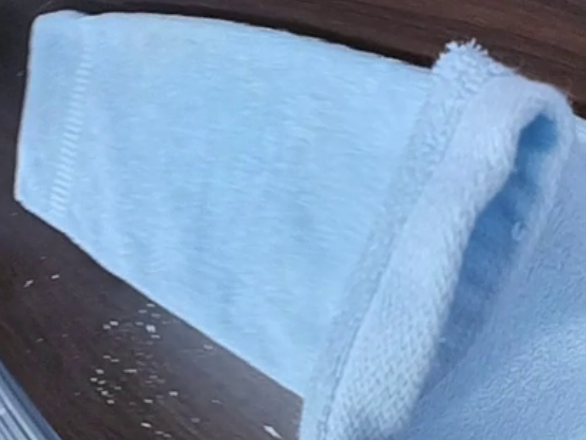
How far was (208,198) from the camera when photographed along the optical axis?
0.866 feet

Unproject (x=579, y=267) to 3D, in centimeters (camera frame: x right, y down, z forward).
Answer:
(10.8, 1.8, 16.1)

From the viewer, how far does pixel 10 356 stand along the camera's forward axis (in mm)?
427

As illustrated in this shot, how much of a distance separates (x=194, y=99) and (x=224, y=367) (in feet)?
0.505

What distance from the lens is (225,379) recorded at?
0.888 ft

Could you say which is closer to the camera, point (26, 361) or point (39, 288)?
point (39, 288)

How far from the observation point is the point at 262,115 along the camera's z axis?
0.800ft

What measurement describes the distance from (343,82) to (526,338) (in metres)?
0.139

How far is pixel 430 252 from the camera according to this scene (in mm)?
84

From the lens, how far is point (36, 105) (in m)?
0.358

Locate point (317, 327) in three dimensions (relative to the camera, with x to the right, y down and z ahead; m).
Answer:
(0.012, 0.052, 0.233)

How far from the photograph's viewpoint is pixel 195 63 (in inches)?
10.52

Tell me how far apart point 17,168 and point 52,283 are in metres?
0.103

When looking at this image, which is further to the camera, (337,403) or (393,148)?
(393,148)

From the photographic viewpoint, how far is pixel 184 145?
272 millimetres

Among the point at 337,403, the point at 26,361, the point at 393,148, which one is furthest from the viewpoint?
the point at 26,361

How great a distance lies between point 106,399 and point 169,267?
0.139 metres

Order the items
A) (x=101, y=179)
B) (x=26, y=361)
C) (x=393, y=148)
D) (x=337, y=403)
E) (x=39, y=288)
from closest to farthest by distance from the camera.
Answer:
1. (x=337, y=403)
2. (x=393, y=148)
3. (x=101, y=179)
4. (x=39, y=288)
5. (x=26, y=361)

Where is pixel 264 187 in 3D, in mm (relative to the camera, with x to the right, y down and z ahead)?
(-14, -17, 244)

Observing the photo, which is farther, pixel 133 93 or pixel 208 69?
pixel 133 93

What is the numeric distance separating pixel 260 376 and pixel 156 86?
18.1 centimetres

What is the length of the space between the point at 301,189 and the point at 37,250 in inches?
10.65

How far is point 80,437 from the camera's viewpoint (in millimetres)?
364
